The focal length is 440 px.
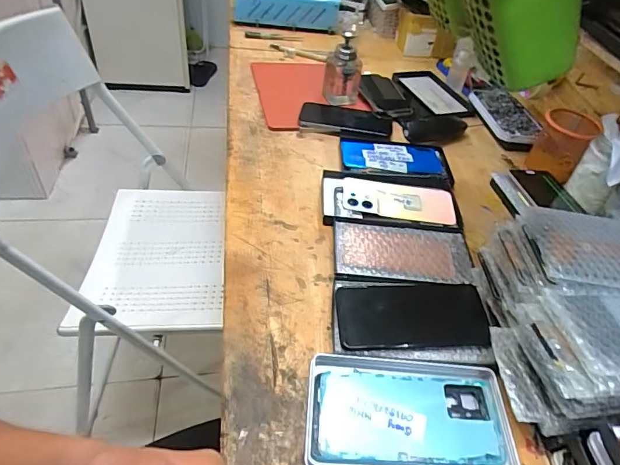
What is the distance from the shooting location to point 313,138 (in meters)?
0.714

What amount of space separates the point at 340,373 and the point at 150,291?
0.519 meters

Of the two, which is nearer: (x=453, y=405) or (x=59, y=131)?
(x=453, y=405)

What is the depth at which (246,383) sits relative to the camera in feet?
1.348

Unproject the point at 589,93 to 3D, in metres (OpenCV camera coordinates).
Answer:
(0.446, -0.222, 0.662)

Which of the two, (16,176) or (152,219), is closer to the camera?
(152,219)

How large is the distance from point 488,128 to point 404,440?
593 millimetres

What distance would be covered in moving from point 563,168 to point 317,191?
424 millimetres

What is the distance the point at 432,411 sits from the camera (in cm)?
39.8

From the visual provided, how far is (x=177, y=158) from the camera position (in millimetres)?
1819

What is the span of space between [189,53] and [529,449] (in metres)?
2.320

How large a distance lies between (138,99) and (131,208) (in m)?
1.349

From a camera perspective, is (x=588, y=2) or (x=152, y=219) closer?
(x=588, y=2)

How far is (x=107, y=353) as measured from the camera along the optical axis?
2.524 feet

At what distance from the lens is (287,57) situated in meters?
0.919

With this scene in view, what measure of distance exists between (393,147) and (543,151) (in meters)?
0.264

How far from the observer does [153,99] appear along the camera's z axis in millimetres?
2101

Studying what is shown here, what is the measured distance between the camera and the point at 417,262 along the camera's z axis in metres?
0.519

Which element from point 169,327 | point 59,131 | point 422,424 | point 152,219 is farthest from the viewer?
point 59,131

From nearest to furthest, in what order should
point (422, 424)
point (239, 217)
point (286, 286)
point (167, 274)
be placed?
point (422, 424) → point (286, 286) → point (239, 217) → point (167, 274)

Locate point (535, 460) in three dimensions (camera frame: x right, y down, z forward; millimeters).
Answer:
(202, 202, 383)

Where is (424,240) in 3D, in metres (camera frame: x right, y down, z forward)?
(0.147, 0.009, 0.550)

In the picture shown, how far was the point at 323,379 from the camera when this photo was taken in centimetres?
41.4
